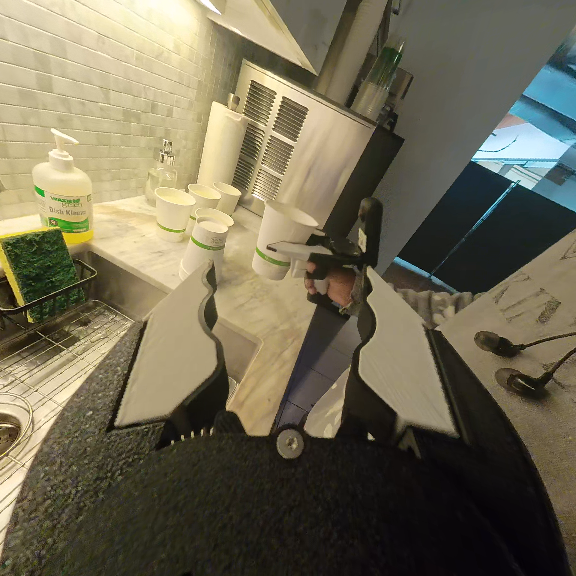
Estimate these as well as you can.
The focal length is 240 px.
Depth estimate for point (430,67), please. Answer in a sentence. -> The camera is 132.7 centimeters from point (430,67).
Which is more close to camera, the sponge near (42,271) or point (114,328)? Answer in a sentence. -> I'd say the sponge near (42,271).
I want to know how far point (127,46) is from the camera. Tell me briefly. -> Looks like 50.1 centimeters.
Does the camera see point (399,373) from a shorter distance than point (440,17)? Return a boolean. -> true
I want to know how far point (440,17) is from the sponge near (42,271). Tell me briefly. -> Approximately 199.7 centimeters.
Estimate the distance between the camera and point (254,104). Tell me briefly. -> Depth: 80.9 centimeters.
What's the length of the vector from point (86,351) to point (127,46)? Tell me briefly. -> Somewhere around 64.0 centimeters.
